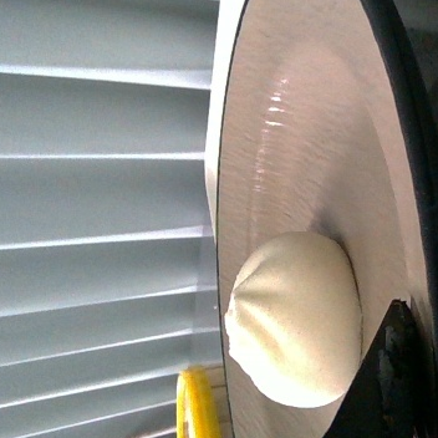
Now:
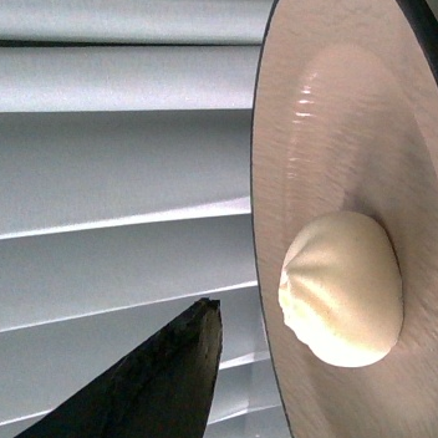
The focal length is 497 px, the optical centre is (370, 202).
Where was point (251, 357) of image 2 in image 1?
[200, 231]
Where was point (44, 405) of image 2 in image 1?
[28, 234]
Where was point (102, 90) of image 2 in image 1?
out of view
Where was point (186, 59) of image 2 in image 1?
out of view
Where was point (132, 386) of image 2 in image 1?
on the gripper
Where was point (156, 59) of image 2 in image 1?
out of view
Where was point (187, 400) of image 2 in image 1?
on the gripper
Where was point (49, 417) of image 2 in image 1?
on the gripper
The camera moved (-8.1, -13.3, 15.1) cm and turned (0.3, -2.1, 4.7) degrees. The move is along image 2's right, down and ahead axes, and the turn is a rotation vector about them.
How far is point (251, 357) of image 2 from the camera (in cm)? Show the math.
Same point in image 1: (200, 231)
Lens distortion: small
Without the rotation = (200, 231) rotated by (-0.3, 2.1, -4.7) degrees = (223, 246)
Parallax in y = 246 - 357 = -111 px
Pixels from centre = 246 - 202 = 44 px
Depth = (focal length · move down - pixels from centre · move ahead) / parallax = (497 · (-13.3) - 44 · 15.1) / (-111) = (-6610.1 - 664.4) / (-111) = -7274.5 / (-111) = 65.5 cm
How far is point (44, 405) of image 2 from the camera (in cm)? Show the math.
Same point in image 1: (28, 234)
Lens distortion: too large to triangulate
Estimated depth ≈ 52.0 cm
